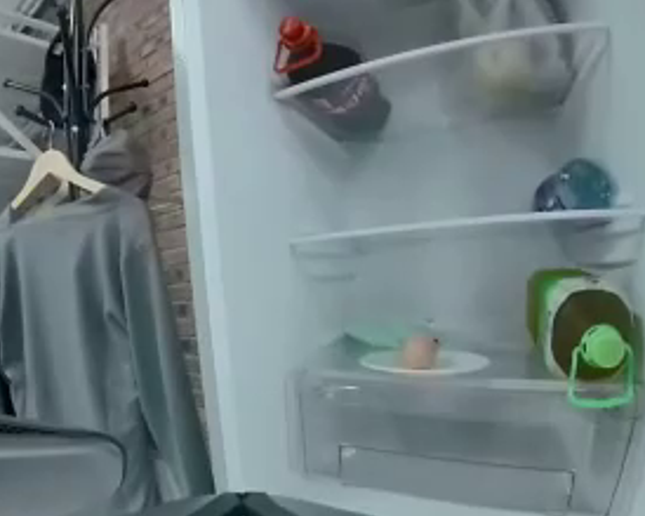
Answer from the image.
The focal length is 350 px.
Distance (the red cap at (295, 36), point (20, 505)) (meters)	0.505
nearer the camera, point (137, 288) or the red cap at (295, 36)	red cap at (295, 36)
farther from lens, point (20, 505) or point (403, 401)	point (403, 401)
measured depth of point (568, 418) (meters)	0.316
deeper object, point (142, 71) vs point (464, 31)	point (142, 71)
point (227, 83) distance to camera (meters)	0.389
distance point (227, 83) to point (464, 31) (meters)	0.388
